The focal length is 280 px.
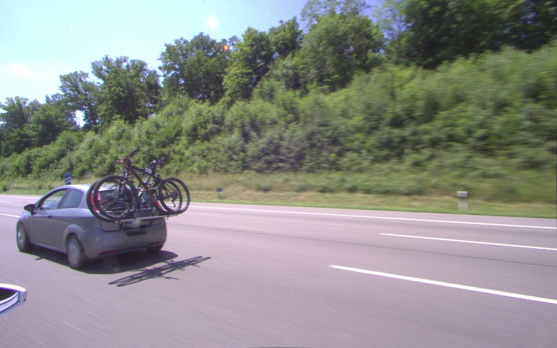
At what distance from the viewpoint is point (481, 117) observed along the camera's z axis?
18.4 metres

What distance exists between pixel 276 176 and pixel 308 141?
3865 millimetres

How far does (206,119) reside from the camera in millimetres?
35474

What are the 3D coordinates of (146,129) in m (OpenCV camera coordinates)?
(-18.59, -6.68, 39.83)

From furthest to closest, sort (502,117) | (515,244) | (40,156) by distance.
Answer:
1. (40,156)
2. (502,117)
3. (515,244)

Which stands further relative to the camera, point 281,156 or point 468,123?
point 281,156

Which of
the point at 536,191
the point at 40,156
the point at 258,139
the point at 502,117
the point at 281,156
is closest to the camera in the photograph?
the point at 536,191

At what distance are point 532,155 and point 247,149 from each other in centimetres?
2045

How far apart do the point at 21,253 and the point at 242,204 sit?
46.3ft

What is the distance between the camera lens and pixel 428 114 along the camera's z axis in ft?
70.3

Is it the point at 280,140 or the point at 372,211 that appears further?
the point at 280,140

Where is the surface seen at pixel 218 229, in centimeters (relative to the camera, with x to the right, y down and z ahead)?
(-196, 157, 918)

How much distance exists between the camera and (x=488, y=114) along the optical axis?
19032 millimetres

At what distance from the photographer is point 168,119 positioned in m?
43.0

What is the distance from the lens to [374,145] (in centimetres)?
2117

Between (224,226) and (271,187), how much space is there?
12949 millimetres

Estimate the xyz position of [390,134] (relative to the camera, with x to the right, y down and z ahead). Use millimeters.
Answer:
(8334, -3198, 21268)

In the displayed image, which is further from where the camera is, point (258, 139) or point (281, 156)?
point (258, 139)

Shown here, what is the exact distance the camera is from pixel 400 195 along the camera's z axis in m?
17.4

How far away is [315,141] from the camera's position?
23.3 metres

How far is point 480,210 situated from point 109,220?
16.1 meters

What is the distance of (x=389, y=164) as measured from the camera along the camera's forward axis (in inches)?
782

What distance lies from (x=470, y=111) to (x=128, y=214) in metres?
23.0
